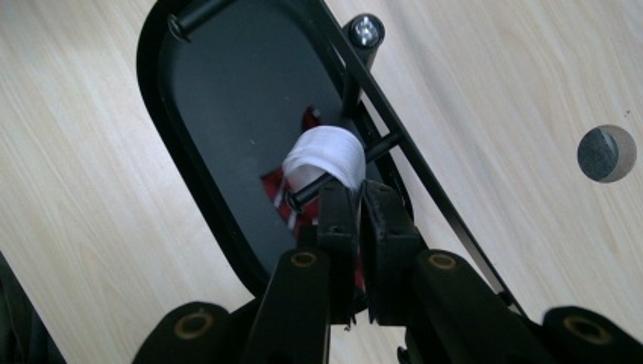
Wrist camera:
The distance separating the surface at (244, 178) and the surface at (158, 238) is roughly 3.8 inches.
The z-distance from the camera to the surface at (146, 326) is 11.8 inches.
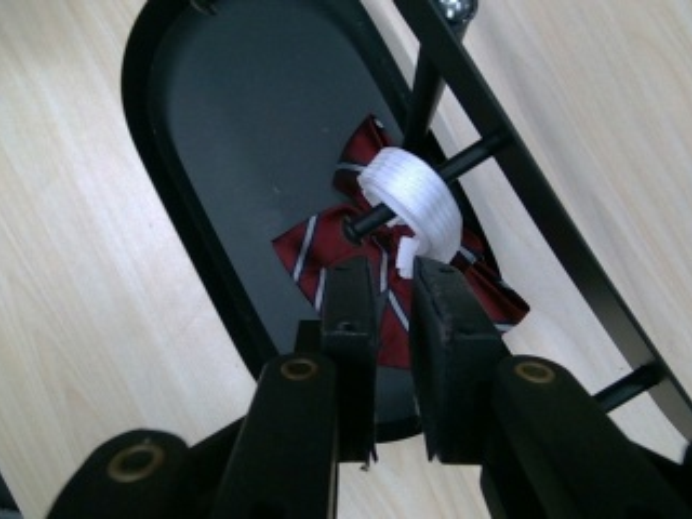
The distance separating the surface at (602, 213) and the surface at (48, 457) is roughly 15.2 inches.
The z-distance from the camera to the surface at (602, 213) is 11.1 inches.
